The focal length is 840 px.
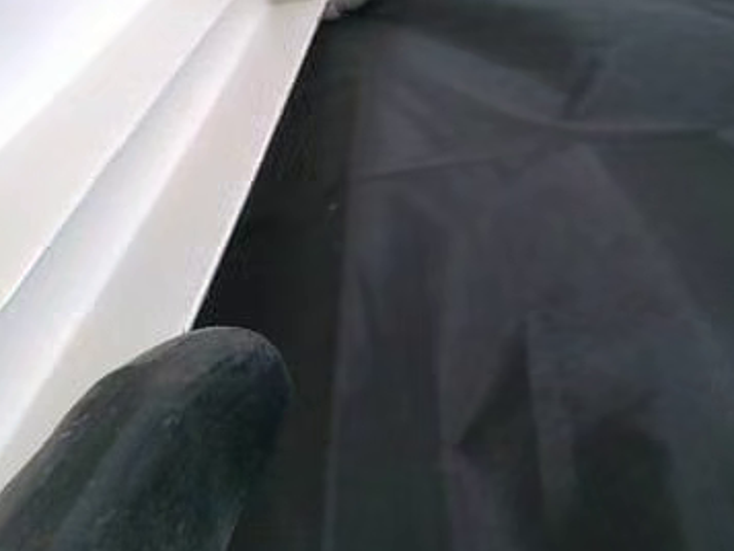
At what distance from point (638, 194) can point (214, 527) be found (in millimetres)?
198

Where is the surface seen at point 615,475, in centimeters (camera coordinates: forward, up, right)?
(16.4, -4.0, 5.0)

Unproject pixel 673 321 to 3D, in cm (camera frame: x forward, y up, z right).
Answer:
(19.6, -1.1, 7.4)

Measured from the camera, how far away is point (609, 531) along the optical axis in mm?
154

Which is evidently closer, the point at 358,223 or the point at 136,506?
the point at 136,506

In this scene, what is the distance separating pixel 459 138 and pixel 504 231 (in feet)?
0.238

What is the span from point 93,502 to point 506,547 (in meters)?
0.111

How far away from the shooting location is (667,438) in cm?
16.7

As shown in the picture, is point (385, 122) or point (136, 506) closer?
point (136, 506)

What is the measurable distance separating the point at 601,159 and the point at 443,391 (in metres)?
0.115

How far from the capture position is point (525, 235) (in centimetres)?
24.6

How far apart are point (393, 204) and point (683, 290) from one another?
0.109 m

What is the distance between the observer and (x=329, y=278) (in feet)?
0.830

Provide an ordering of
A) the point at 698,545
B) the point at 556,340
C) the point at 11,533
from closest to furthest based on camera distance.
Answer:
the point at 11,533, the point at 698,545, the point at 556,340

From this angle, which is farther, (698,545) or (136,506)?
(698,545)

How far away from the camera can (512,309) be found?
0.218 meters

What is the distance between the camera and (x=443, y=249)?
252 millimetres

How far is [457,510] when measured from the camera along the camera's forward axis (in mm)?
169

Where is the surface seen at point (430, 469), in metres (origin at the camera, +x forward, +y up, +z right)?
(0.181, -0.042, 0.014)

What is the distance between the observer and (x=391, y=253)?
258 mm

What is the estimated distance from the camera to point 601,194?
0.833 feet

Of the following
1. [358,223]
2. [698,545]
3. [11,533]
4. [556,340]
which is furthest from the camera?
[358,223]

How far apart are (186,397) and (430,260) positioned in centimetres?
17.6
